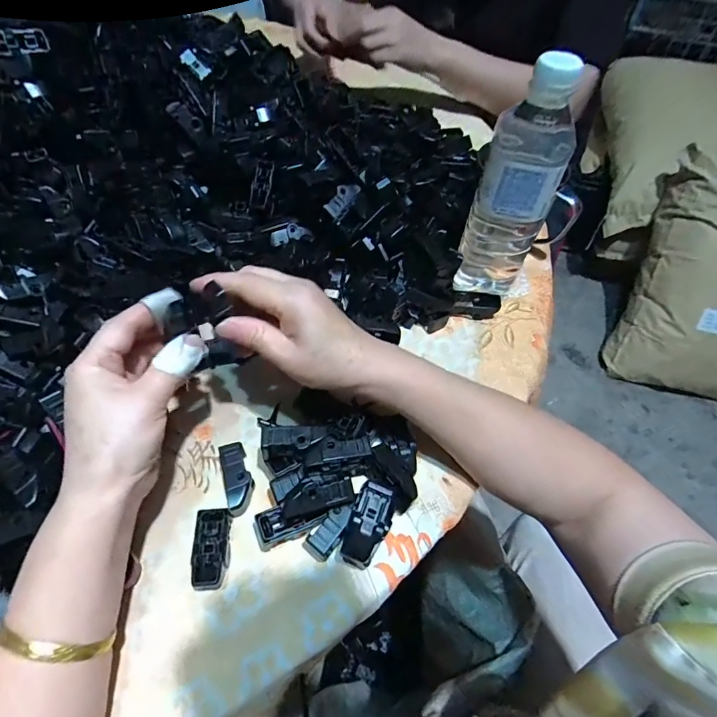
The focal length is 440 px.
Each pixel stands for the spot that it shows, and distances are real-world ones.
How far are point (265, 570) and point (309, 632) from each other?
48mm

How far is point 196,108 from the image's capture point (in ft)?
1.355

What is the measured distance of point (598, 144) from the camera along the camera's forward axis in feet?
5.193

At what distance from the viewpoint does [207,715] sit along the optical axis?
0.839 ft

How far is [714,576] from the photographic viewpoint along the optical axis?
0.811 ft

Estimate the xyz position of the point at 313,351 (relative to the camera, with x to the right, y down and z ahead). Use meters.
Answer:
(-0.029, -0.004, 0.277)

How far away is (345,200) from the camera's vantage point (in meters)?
0.440

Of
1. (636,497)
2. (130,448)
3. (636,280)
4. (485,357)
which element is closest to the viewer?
(130,448)

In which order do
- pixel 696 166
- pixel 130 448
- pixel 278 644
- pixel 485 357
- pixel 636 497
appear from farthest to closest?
pixel 696 166, pixel 485 357, pixel 636 497, pixel 278 644, pixel 130 448

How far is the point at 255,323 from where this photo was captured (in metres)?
0.288

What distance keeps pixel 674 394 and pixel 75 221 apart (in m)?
1.587

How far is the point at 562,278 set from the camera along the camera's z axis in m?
1.604

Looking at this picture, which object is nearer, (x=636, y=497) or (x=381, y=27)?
(x=636, y=497)

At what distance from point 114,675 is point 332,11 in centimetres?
85.6

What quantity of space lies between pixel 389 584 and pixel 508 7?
97.3 cm

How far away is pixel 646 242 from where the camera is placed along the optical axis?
55.17 inches

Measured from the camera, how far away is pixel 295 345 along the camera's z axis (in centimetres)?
27.9

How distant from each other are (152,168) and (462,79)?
0.492 metres

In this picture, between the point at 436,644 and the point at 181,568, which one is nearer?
the point at 181,568

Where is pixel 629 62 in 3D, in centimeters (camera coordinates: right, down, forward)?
(91.9, -100.5, 148.1)

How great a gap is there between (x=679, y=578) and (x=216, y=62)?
1.836 feet

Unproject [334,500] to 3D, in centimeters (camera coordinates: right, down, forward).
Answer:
(-1.6, 9.5, 29.3)

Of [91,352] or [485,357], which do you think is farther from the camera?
[485,357]
